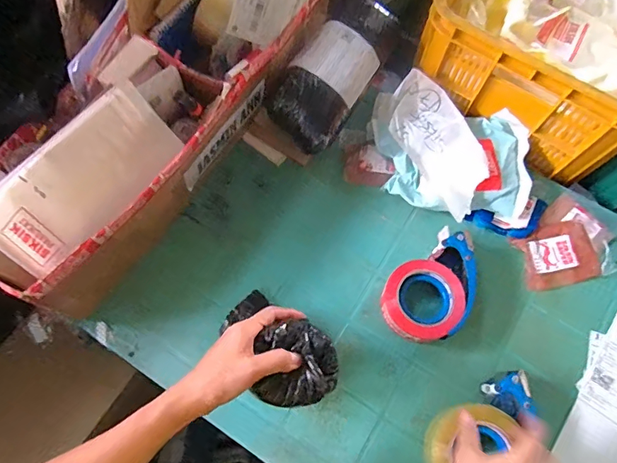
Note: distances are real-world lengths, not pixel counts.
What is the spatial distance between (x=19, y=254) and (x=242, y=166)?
333mm

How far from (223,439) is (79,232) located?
805mm

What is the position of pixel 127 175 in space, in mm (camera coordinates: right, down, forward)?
(-226, -71, 541)

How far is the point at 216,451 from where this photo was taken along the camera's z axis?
3.636ft

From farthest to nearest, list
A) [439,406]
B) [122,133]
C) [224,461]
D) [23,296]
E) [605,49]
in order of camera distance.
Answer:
[224,461], [605,49], [439,406], [122,133], [23,296]

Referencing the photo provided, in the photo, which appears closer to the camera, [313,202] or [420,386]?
[420,386]

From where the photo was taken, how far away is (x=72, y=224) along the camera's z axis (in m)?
0.515

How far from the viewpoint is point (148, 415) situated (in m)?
0.391

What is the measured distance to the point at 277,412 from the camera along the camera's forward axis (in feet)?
1.886

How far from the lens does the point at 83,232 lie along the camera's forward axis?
52.8cm

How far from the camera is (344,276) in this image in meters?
0.662

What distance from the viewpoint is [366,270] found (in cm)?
66.4

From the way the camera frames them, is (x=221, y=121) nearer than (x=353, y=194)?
Yes

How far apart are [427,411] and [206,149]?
475 millimetres

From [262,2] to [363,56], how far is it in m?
0.172

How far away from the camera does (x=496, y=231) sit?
0.673m

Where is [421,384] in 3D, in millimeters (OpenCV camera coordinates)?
(158, 214, 596)

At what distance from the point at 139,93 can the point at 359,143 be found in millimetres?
347

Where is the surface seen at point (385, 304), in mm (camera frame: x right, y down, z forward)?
(111, 106, 615)

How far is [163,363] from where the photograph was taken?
60.7 cm

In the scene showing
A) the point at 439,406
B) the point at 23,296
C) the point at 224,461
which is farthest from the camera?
the point at 224,461

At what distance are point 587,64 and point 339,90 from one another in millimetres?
396

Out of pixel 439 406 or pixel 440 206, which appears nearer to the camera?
pixel 439 406
